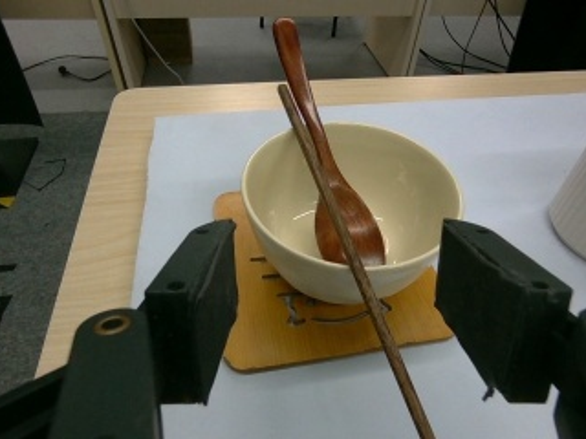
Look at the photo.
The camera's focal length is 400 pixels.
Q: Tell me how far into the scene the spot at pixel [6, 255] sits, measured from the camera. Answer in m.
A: 1.080 m
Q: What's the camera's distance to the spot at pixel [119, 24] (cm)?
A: 148.7 cm
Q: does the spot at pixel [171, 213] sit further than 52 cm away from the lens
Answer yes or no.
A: no
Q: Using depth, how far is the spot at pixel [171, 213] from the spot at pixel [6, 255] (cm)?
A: 104.2 cm
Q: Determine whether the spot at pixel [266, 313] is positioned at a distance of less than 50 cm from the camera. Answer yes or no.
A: yes
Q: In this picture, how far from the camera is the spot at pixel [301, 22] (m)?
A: 2.352 m
